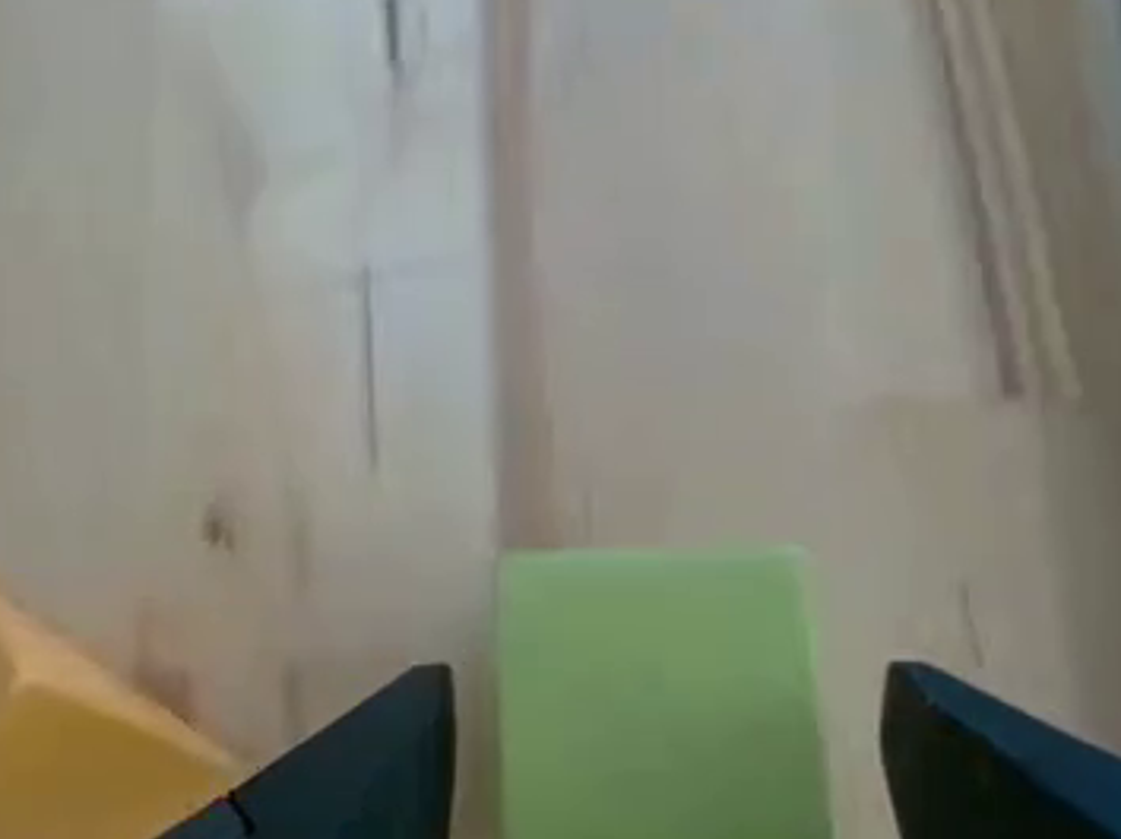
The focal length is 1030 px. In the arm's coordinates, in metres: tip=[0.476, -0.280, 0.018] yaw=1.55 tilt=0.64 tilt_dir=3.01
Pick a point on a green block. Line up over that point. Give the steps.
Green block: at (660, 669)
Where the gripper would land: (683, 708)
Gap right in the image ≈ -0.005 m
Gap up in the image ≈ 0.002 m
Image right, in the arm's axes = (cos(yaw), sin(yaw)) = (cos(1.55), sin(1.55)) = (0.021, 1.000)
Image up, in the arm's axes = (-sin(yaw), cos(yaw)) = (-1.000, 0.021)
Move = gap right · image right + gap up · image up = -0.005 · (0.021, 1.000) + 0.002 · (-1.000, 0.021) = (-0.002, -0.005) m
Target = tip + move = (0.476, -0.280) + (-0.002, -0.005) = (0.474, -0.285) m
Distance to move = √((-0.002)² + (-0.005)²) = 0.005 m
Lined up already (within 0.02 m)? 0.005 < 0.02, so yes
